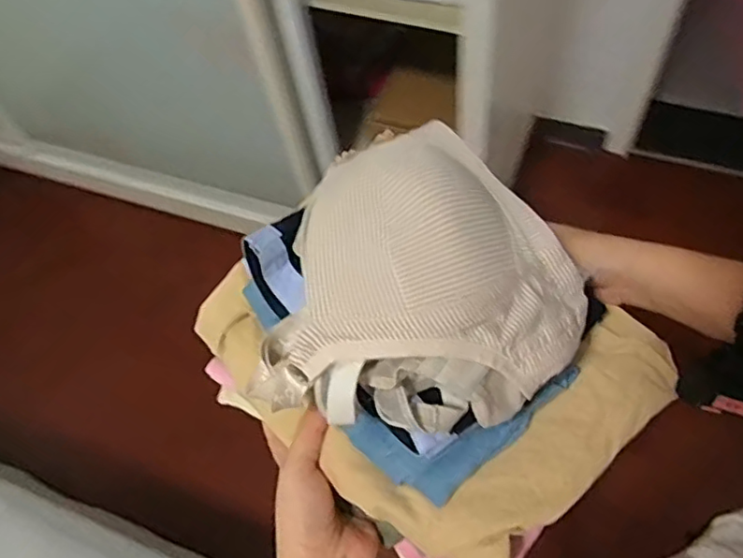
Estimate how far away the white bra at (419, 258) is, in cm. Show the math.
Edges: (263, 342), (581, 340)
True size ≈ 18.2 cm
Size in pixels = √((581 − 263)² + (342 − 340)²) = 318 px
Focal length ≈ 600 px
Depth = focal length × true size / size in pixels = 600 × 18.2 / 318 = 34.3 cm
